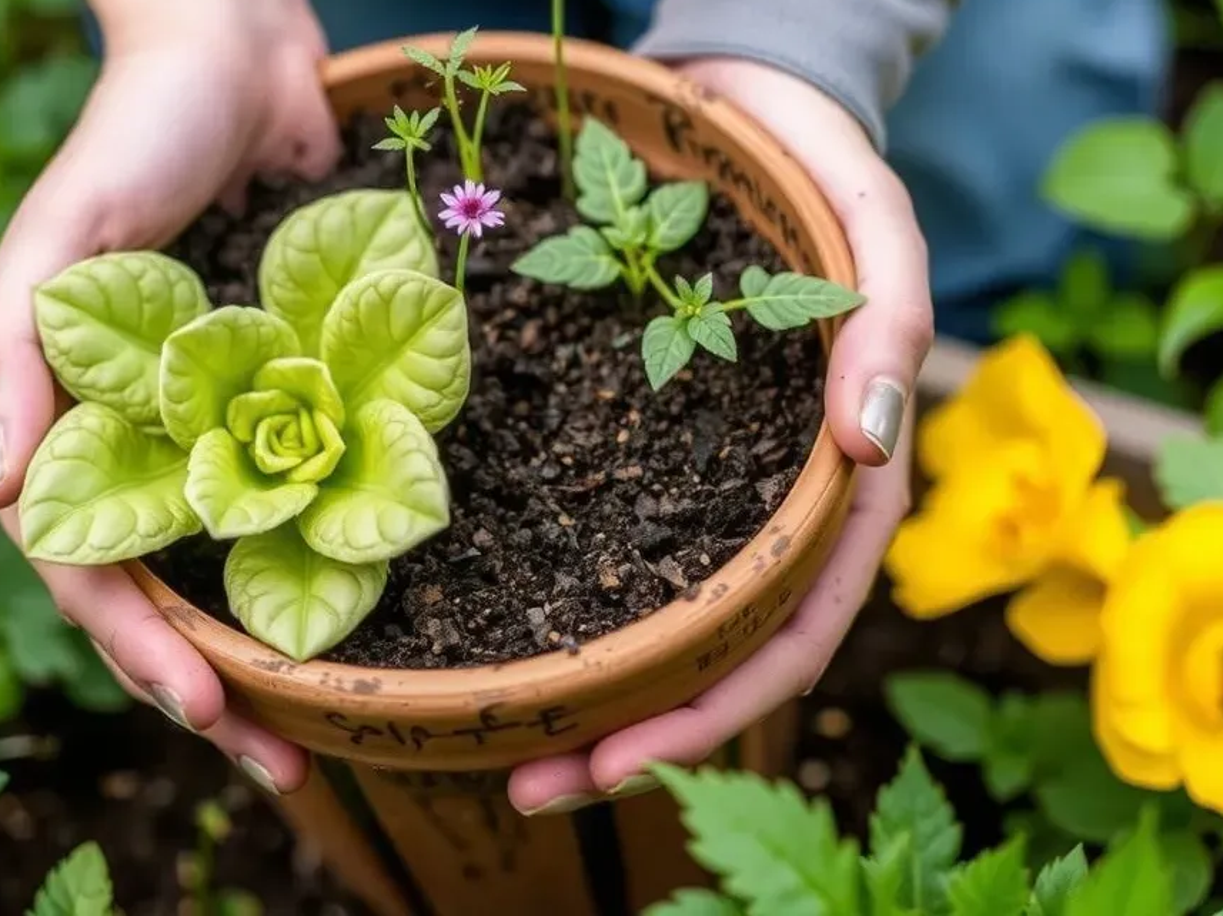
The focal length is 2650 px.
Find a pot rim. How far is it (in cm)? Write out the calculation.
Position in the image: (671, 614)
Endpoints: (431, 702), (734, 104)
Span in the image = √((734 − 431)² + (702 − 104)²) = 670 px
True span ≈ 17.5 cm
Distance = focal length × true span ÷ span in the image = 2650 × 17.5 ÷ 670 = 69.2 cm
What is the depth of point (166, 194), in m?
0.77
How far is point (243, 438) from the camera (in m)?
0.72
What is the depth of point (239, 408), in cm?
71.5
